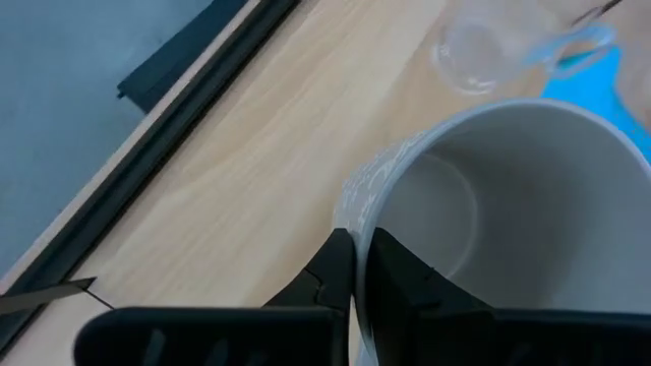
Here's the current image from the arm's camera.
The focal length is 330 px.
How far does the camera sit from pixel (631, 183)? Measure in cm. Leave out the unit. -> 10.5
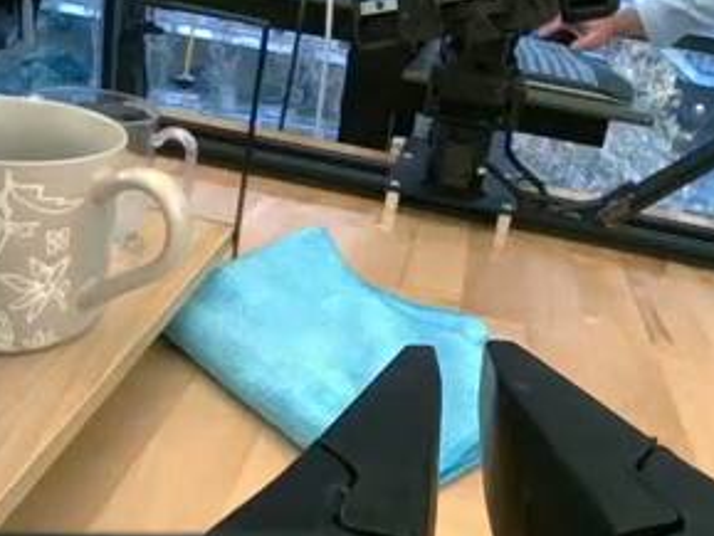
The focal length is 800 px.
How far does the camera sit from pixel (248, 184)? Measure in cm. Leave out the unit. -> 75.7
